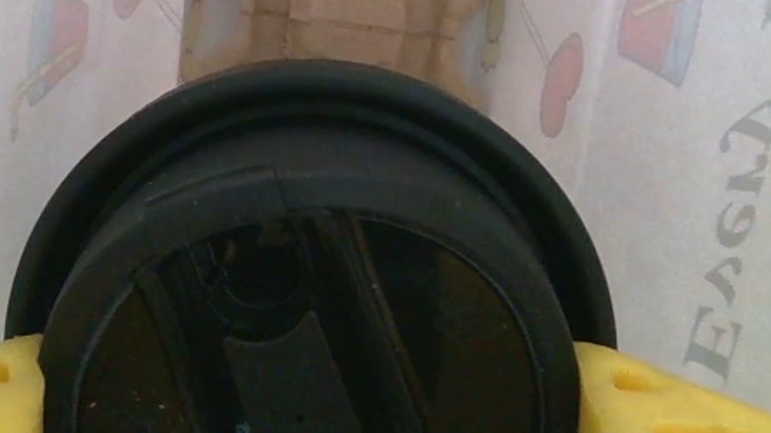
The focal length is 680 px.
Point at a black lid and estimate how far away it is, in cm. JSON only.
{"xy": [309, 329], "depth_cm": 8.0}
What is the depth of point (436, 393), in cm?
8.0
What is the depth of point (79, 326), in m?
0.076
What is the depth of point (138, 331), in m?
0.077
